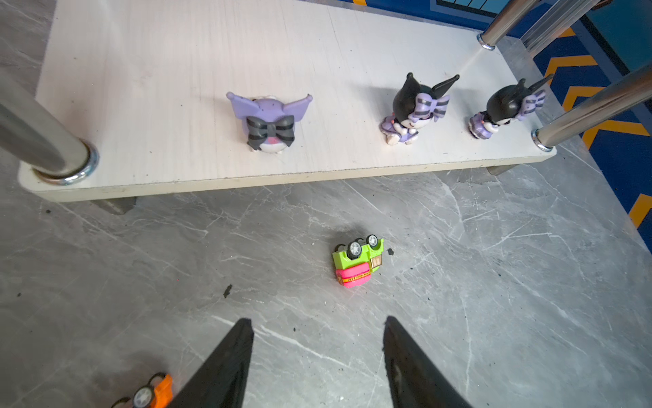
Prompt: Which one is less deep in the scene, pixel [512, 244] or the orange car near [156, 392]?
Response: orange car near [156, 392]

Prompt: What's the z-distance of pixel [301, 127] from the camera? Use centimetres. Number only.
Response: 19.5

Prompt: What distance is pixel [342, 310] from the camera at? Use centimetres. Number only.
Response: 21.6

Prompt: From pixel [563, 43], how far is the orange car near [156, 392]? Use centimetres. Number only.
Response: 88.7

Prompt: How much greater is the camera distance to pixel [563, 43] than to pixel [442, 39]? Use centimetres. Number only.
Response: 21.9

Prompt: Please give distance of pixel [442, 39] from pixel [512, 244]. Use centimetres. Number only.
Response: 27.1

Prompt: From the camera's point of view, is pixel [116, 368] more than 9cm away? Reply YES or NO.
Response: YES

